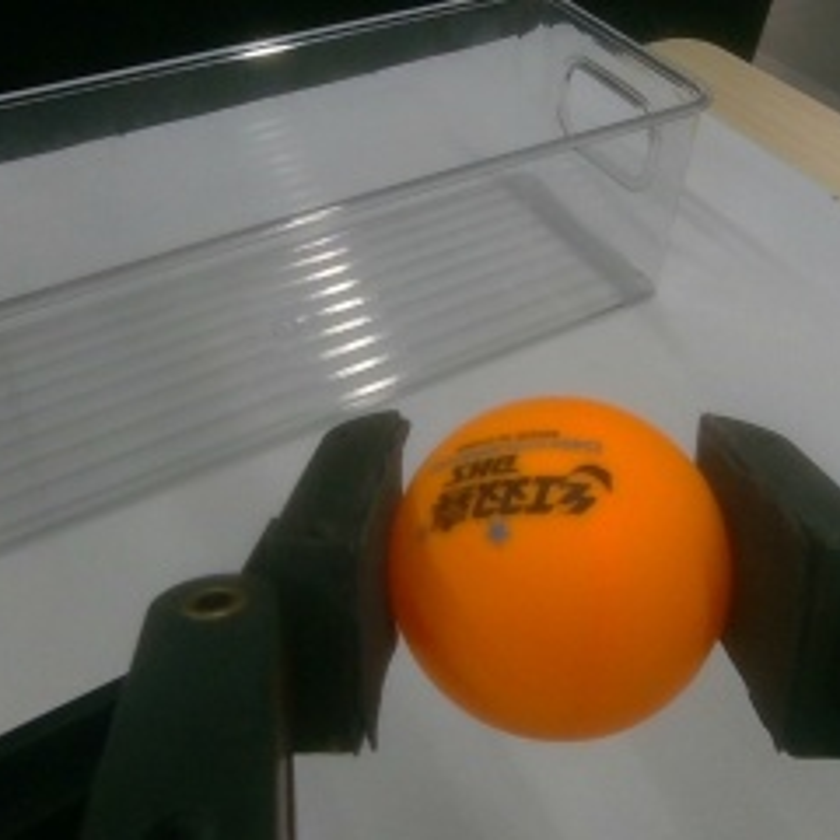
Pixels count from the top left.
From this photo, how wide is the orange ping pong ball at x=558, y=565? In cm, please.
~4 cm.
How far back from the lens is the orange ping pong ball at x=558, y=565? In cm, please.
~7 cm.
